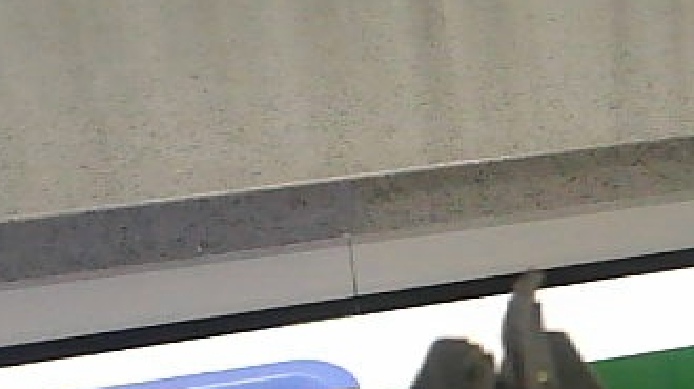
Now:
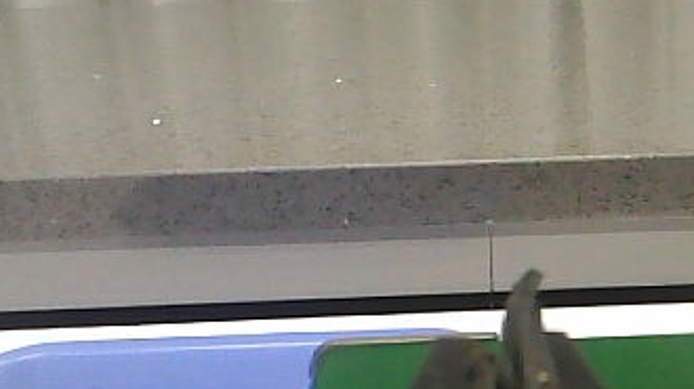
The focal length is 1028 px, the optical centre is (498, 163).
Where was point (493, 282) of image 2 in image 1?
[356, 286]
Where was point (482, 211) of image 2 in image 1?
[338, 225]
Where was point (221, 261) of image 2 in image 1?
[73, 299]
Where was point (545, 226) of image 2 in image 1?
[402, 233]
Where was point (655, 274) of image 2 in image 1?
[513, 266]
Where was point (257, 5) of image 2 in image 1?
out of view
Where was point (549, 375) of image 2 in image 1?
on the gripper
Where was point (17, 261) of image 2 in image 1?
out of view
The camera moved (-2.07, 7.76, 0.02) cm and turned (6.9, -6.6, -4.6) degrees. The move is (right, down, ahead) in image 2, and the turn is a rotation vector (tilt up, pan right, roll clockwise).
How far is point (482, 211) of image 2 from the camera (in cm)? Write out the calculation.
Same point in image 1: (338, 225)
Lens distortion: small
Corrected for the turn = (338, 225) rotated by (-6.9, 6.6, 4.6) degrees = (447, 341)
Disparity in y = 341 − 211 = 130 px
Pixels from centre = 341 − 163 = 178 px
Depth = (focal length × move down − pixels from centre × move ahead) ÷ disparity = (1028 × 7.76 − 178 × 0.02) ÷ 130 = (7977.28 − 3.56) ÷ 130 = 7973.72 ÷ 130 = 61.3 cm
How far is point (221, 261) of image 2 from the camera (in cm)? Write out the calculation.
Same point in image 1: (73, 299)
Lens distortion: small
Corrected for the turn = (73, 299) rotated by (-6.9, 6.6, 4.6) degrees = (185, 390)
Disparity in y = 390 − 261 = 129 px
Pixels from centre = 390 − 163 = 227 px
Depth = (focal length × move down − pixels from centre × move ahead) ÷ disparity = (1028 × 7.76 − 227 × 0.02) ÷ 129 = (7977.28 − 4.54) ÷ 129 = 7972.74 ÷ 129 = 61.8 cm
